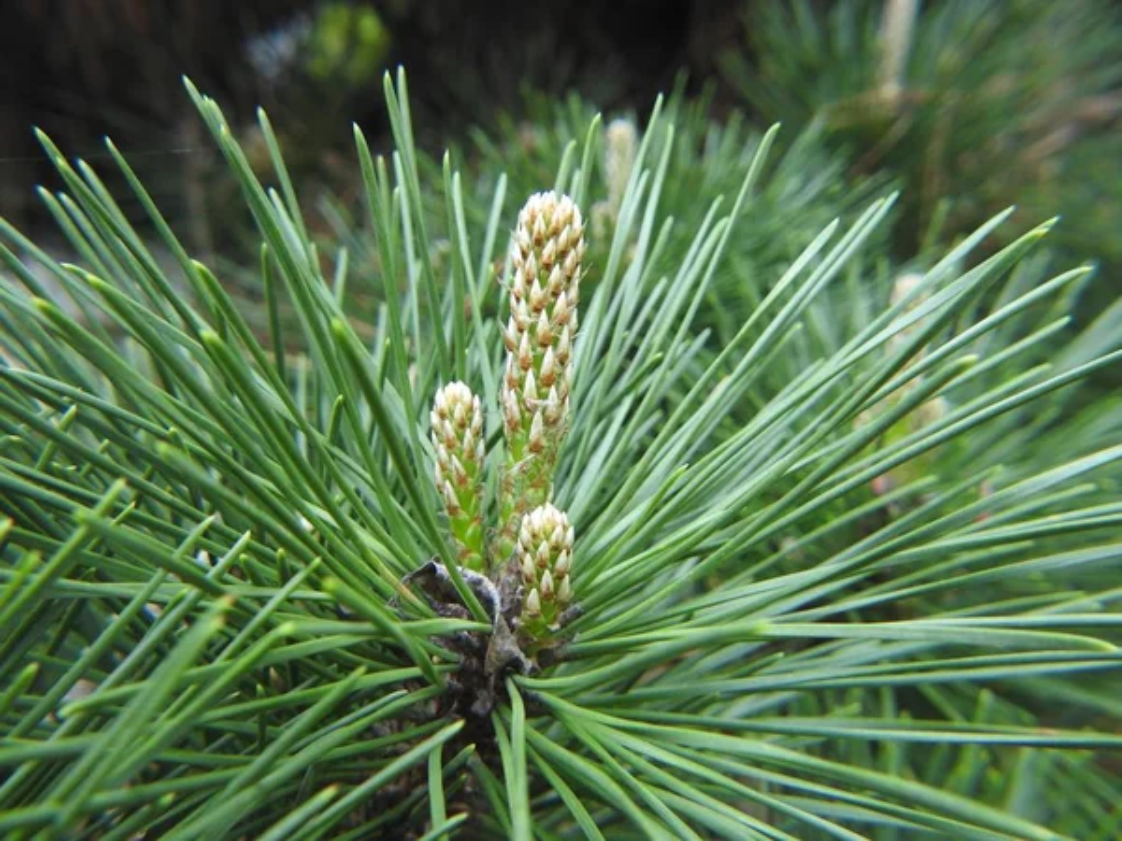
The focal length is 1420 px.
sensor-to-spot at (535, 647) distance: 19.1 cm
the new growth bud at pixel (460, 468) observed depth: 19.0 cm
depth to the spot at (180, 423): 17.5 cm
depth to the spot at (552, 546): 18.3 cm
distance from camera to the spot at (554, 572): 18.4 cm
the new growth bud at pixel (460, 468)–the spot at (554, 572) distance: 1.9 cm
